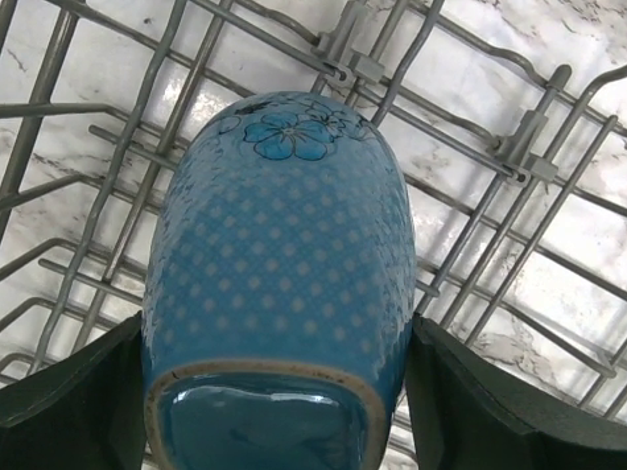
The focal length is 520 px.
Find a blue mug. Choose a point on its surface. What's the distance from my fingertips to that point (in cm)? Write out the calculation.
Where the fingertips would meet: pixel (281, 331), depth ≈ 14.9 cm
Blue mug: pixel (275, 285), depth ≈ 10.9 cm
Forward = object depth - fingertip depth = 10.9 - 14.9 = -4.0 cm
Right of the fingertips ≈ 0.0 cm
Down from the fingertips ≈ -1.4 cm
Distance = √(forward² + right² + down²) = √((-4.0)² + 0.0² + (-1.4)²) = 4.2 cm
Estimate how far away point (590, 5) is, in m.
0.200
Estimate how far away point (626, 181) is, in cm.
22.3
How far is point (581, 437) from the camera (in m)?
0.064
